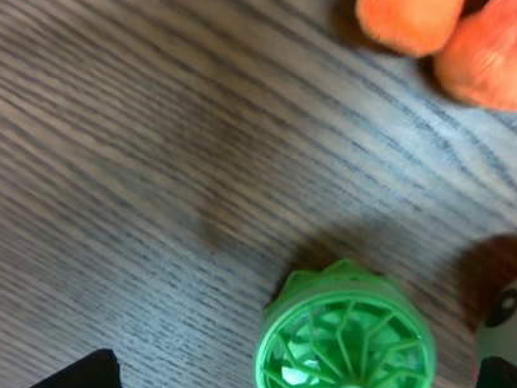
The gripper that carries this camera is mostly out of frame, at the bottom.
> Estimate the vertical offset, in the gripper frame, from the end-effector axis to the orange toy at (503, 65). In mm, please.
Up: 64 millimeters
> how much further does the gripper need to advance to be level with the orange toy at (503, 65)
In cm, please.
2.6 centimeters
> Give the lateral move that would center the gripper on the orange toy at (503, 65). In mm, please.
Right: 46 millimeters
